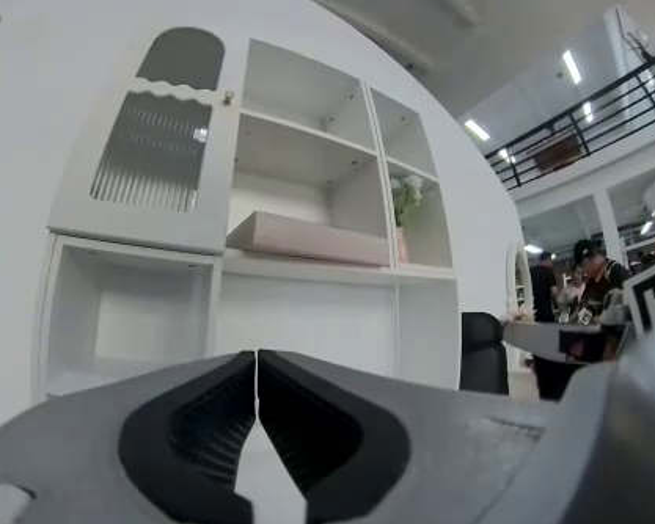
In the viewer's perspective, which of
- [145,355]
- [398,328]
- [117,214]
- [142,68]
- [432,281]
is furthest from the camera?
[398,328]

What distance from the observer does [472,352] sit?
99.2 cm

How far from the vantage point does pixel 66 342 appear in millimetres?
248

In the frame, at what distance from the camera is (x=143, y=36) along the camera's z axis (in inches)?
11.81

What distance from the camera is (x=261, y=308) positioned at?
62.9cm

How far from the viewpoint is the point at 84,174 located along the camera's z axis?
234 mm

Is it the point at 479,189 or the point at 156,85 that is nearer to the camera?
the point at 156,85

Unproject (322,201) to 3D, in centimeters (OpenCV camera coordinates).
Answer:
(-1.2, -20.5, 79.9)

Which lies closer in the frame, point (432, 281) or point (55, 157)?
point (55, 157)

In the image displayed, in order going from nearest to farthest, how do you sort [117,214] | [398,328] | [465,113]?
[117,214] → [398,328] → [465,113]

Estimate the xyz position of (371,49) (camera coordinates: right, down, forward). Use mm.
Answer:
(400, -1455, 1326)

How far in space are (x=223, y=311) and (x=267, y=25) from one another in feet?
4.422

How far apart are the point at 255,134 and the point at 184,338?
54.2 centimetres

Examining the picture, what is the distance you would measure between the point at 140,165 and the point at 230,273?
360 mm

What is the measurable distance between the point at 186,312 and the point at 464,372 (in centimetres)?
106.1

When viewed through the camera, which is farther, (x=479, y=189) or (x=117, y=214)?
(x=479, y=189)

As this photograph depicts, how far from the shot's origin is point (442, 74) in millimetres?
4326

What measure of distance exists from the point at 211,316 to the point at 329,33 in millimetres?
1676

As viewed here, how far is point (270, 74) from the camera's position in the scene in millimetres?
610

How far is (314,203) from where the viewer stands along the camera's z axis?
781 millimetres

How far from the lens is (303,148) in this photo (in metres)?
0.575

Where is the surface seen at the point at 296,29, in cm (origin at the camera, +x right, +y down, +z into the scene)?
(-8.7, -126.4, 94.3)

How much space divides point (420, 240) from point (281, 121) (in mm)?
607
